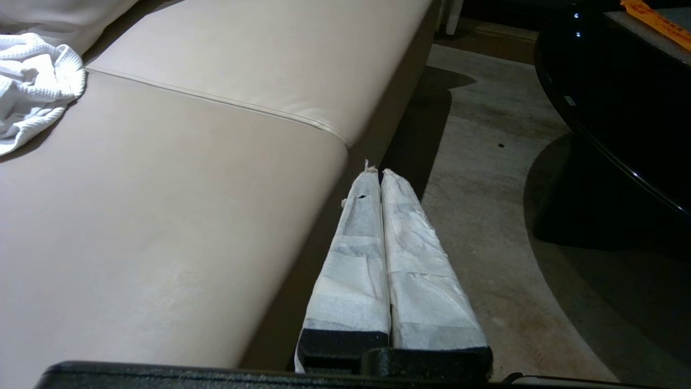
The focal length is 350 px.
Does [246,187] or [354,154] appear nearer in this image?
[246,187]

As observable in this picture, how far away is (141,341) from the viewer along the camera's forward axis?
280mm

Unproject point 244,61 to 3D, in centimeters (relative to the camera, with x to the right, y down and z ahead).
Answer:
(-17.2, -23.3, 58.9)

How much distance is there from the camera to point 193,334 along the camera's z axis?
0.287 m

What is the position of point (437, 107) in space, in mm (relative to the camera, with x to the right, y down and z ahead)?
(328, -329, 1253)

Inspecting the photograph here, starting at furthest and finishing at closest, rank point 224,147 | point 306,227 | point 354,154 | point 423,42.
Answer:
1. point 423,42
2. point 354,154
3. point 224,147
4. point 306,227

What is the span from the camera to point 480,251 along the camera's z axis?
2.838 feet

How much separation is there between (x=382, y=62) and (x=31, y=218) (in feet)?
1.733

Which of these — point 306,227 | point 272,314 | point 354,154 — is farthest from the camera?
point 354,154

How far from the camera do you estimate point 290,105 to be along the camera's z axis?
51.3 cm

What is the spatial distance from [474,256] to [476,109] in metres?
0.629

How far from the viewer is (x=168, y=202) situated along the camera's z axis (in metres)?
0.375

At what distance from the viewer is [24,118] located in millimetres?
444

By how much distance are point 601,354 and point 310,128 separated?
74.6 cm

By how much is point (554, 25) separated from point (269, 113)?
2.048 ft

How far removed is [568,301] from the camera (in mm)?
784

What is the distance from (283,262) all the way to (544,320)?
67.3 centimetres

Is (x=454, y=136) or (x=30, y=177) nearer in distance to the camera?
(x=30, y=177)

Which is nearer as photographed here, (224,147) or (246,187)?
(246,187)

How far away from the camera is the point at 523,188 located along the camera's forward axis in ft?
3.305

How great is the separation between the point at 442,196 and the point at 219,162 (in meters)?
0.701

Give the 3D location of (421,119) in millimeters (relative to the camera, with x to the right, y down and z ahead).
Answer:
(262, -276, 1209)

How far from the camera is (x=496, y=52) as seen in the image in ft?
5.005
